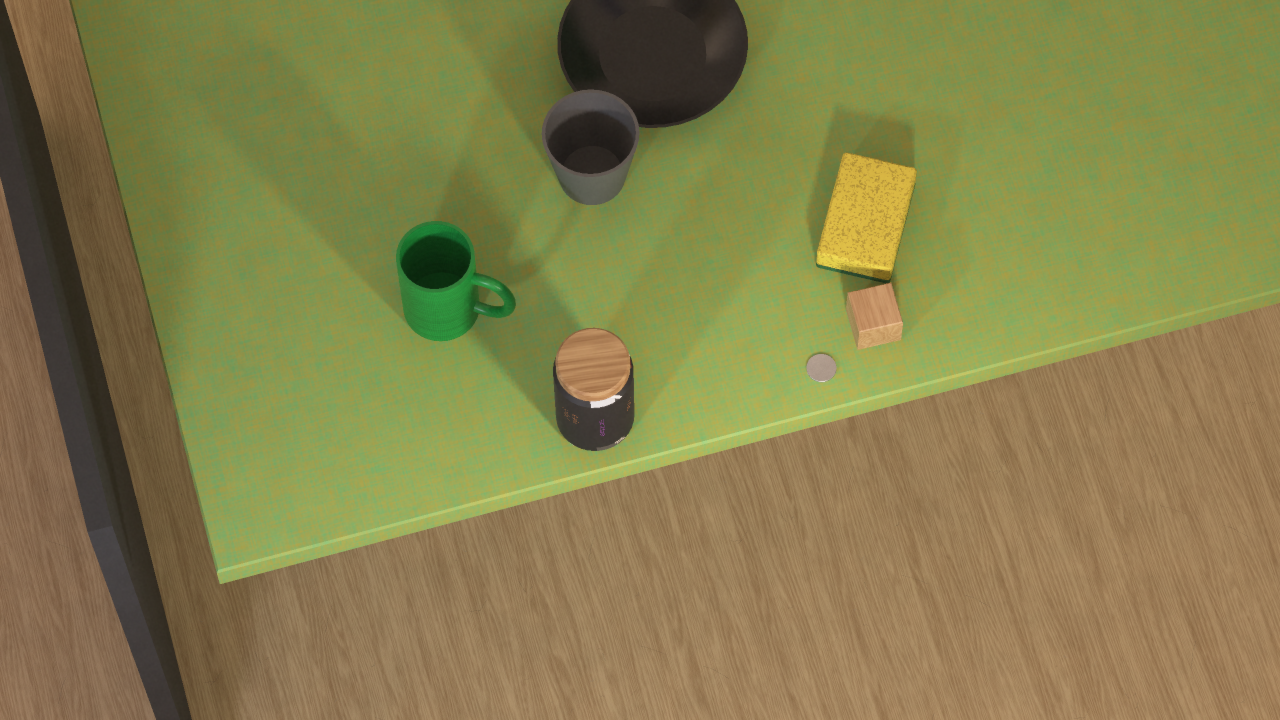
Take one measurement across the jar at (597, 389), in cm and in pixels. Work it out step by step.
Real size: about 6.5 cm
Edge pixels: (554, 389), (633, 389)
Size in the image = 633 - 554 = 79 px
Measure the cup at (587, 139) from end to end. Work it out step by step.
Real size: about 9.5 cm
Edge pixels: (569, 196), (604, 91)
Size in the image = sqrt((604 - 569)^2 + (196 - 91)^2) = 111 px
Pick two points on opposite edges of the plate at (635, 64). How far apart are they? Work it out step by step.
Real size: about 16.0 cm
Edge pixels: (560, 64), (744, 64)
Size in the image = 744 - 560 = 184 px
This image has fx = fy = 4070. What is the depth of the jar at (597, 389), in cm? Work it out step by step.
Distance from the camera = focal length * real size / size in the image = 4070 * 6.5 / 79 = 334.9 cm
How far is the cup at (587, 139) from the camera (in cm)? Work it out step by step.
Distance from the camera = focal length * real size / size in the image = 4070 * 9.5 / 111 = 348.3 cm
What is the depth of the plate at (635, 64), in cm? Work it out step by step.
Distance from the camera = focal length * real size / size in the image = 4070 * 16.0 / 184 = 353.9 cm
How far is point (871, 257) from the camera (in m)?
3.452
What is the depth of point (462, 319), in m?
3.430
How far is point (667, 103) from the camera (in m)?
3.536
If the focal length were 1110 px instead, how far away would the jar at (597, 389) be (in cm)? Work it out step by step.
Distance from the camera = focal length * real size / size in the image = 1110 * 6.5 / 79 = 91.3 cm
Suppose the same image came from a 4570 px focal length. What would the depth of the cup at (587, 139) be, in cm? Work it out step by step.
Distance from the camera = focal length * real size / size in the image = 4570 * 9.5 / 111 = 391.1 cm
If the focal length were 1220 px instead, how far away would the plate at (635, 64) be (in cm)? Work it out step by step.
Distance from the camera = focal length * real size / size in the image = 1220 * 16.0 / 184 = 106.1 cm
